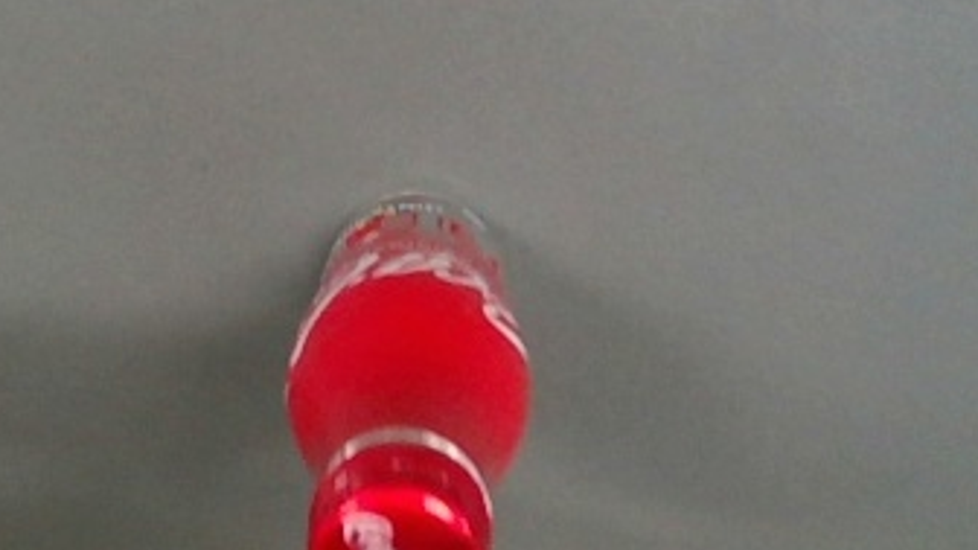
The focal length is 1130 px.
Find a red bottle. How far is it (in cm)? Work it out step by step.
Position in the image: (408, 362)
Edges: (292, 420), (525, 420)
Apparent size = 525 - 292 = 233 px
Physical size ≈ 4.5 cm
Distance from the camera = focal length * physical size / apparent size = 1130 * 4.5 / 233 = 21.8 cm
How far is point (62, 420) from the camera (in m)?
0.350
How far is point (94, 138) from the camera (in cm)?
33.5
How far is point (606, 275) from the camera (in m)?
0.338
